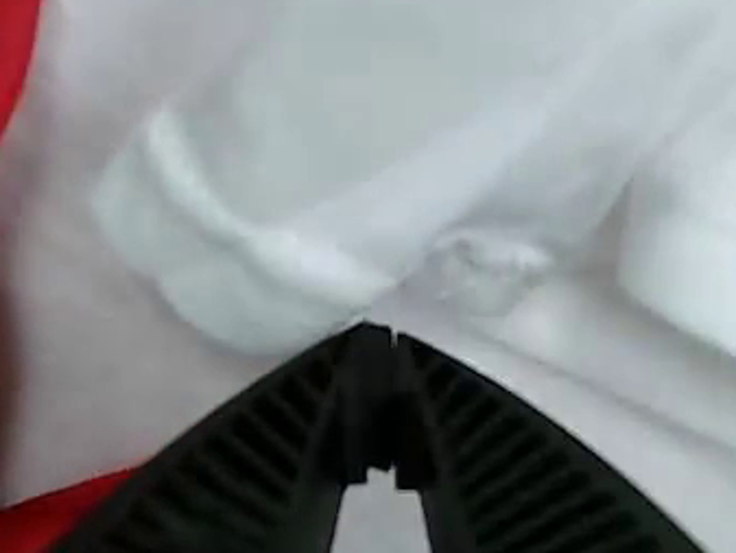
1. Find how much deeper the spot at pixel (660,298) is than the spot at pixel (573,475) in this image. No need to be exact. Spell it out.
thirty-eight millimetres
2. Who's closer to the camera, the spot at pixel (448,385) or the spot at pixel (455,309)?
the spot at pixel (448,385)
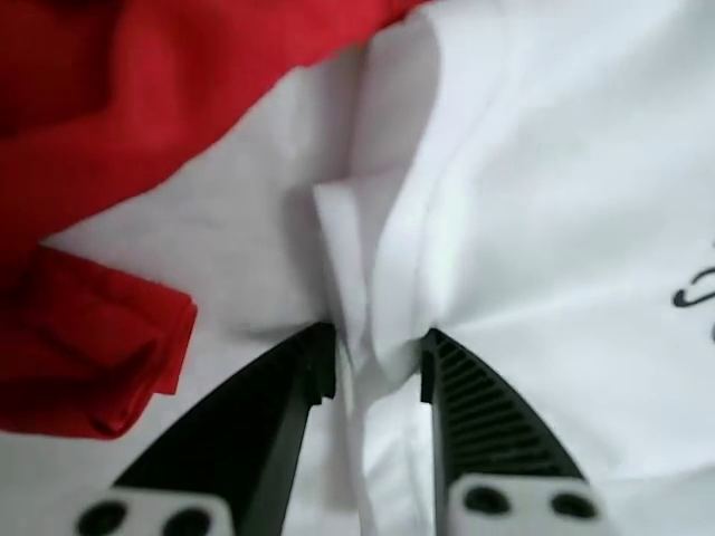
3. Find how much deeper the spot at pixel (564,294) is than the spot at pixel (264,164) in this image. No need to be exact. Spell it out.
thirty-seven millimetres
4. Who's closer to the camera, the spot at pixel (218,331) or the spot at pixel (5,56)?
the spot at pixel (5,56)
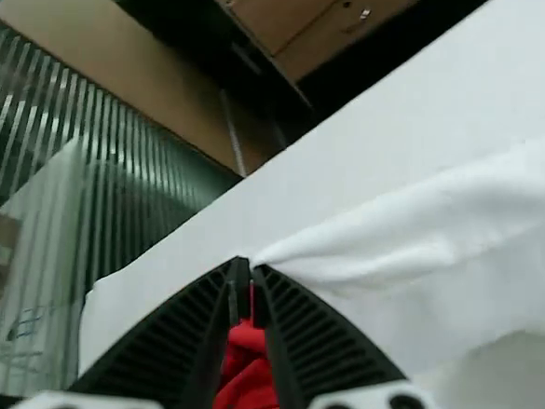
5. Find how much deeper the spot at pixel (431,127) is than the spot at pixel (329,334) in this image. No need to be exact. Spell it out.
three hundred thirty-four millimetres
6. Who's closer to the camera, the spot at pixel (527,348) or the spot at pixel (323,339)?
the spot at pixel (323,339)
